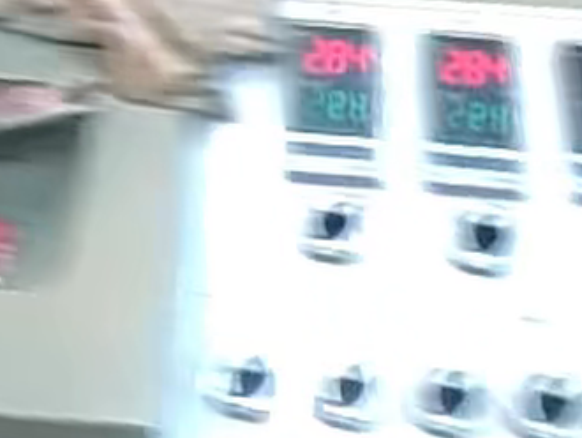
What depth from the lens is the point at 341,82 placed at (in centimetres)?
67.4

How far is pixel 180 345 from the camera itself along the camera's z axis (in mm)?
571

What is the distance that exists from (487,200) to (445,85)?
0.07 meters

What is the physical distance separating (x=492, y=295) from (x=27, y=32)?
0.837 ft

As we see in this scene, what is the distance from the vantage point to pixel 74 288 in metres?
0.57

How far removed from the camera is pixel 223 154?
64.3 centimetres

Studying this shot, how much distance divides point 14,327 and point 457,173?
0.22 meters

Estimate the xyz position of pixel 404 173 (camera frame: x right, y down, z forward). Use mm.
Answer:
(52, -21, 647)

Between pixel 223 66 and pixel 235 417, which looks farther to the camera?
pixel 223 66

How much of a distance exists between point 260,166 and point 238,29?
7.6cm

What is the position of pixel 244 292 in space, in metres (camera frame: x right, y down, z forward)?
(-0.020, 0.031, 0.599)

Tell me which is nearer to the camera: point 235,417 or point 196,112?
point 235,417

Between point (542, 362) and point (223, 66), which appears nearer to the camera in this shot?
point (542, 362)

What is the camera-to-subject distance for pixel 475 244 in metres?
0.62

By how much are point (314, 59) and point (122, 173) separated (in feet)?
0.39

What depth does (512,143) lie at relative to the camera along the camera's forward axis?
0.66 m

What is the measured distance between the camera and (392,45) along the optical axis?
0.69 m

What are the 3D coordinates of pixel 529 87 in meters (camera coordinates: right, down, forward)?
(0.115, -0.064, 0.681)

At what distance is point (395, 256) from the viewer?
0.61 metres

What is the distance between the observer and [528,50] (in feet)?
2.27

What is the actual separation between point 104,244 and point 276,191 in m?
0.09
